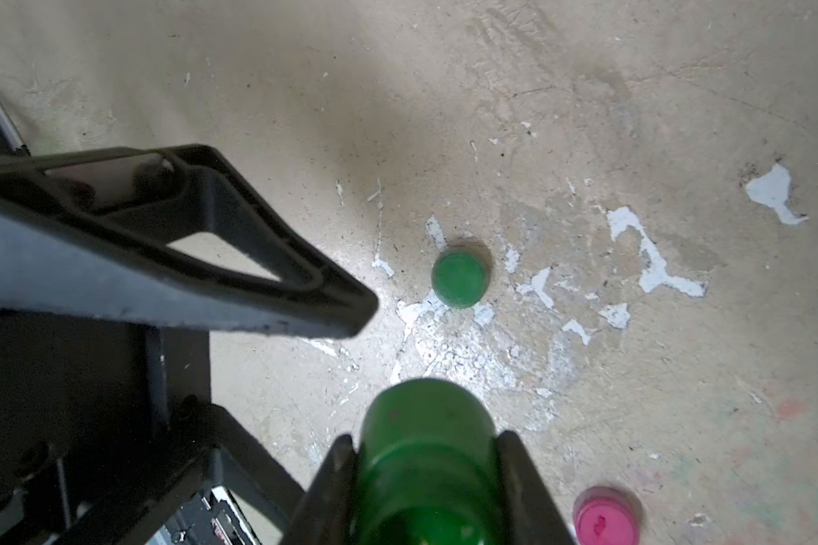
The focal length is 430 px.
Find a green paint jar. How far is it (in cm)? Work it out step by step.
Location: (427, 421)
Endpoints: (353, 488), (502, 488)
Size in pixels = 502 - 353 = 149 px
Real size ~ 2.7 cm
Distance = focal length * real size / size in pixels = 430 * 2.7 / 149 = 7.8 cm
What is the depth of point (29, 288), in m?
0.085
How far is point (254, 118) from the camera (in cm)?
29.2
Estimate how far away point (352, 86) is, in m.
0.275
